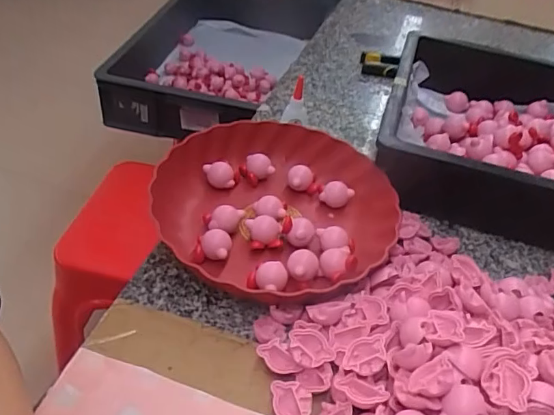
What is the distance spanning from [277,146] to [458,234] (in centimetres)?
22.2

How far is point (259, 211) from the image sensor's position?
50.0 centimetres

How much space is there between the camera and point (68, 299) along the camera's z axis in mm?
801

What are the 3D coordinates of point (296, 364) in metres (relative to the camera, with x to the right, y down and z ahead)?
(0.015, 0.123, 0.389)

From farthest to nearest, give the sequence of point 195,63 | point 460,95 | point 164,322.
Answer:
point 195,63 → point 460,95 → point 164,322

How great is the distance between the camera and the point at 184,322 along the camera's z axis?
420mm

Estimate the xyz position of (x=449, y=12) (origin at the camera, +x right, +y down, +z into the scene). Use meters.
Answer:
(0.341, -0.386, 0.983)

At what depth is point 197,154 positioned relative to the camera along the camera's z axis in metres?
0.529

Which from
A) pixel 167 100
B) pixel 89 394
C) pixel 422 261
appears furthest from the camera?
pixel 167 100

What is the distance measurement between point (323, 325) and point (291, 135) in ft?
0.809

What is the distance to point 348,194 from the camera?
532mm

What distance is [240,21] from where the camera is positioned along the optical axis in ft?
4.188

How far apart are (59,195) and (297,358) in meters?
1.312

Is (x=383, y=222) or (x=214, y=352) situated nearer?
(x=214, y=352)

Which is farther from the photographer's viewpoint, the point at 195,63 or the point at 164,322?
the point at 195,63

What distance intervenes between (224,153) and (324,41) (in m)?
0.381

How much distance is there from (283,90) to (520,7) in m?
0.747

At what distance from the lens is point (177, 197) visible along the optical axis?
1.665 ft

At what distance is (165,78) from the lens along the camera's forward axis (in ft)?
3.665

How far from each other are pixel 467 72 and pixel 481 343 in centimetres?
45.1

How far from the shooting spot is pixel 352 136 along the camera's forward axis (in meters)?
0.651

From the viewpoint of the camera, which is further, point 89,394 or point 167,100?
point 167,100

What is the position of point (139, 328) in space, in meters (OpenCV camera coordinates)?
(-0.113, 0.100, 0.408)
